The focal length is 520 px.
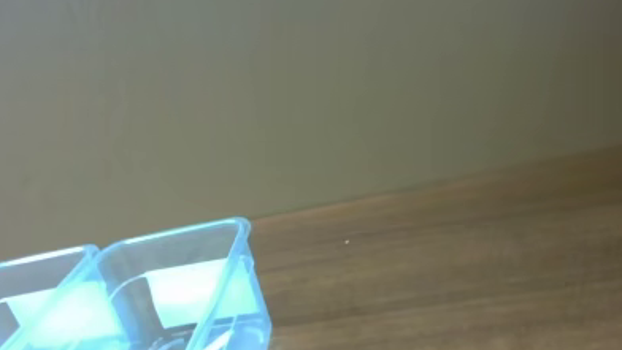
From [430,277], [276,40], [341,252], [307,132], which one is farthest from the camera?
[307,132]

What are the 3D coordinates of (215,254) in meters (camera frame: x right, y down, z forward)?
(-0.077, 0.066, 0.428)

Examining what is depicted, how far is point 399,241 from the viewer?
1.670 ft

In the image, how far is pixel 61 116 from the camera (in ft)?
2.085

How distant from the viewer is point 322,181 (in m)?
0.633

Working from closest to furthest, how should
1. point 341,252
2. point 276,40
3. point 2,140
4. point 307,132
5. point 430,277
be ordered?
point 430,277, point 341,252, point 276,40, point 307,132, point 2,140

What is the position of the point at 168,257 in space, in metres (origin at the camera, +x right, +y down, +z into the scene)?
(-0.116, 0.069, 0.434)

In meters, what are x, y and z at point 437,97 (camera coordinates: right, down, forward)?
(0.143, -0.087, 0.575)

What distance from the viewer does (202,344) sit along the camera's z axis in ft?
0.961

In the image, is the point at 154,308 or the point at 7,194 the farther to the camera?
the point at 7,194

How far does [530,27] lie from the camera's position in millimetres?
533

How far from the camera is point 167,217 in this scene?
67.8cm

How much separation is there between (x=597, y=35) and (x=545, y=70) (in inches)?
2.45

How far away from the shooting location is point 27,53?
608 millimetres

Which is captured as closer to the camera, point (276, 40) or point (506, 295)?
point (506, 295)

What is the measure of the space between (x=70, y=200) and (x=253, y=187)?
238 mm

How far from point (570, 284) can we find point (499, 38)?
282 millimetres

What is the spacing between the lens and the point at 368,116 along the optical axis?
1.947ft

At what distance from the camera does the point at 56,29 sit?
0.593 metres

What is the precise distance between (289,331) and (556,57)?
401 millimetres

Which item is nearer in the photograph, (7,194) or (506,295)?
(506,295)

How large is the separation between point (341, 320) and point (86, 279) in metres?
0.202

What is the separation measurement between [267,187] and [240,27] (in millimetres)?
191
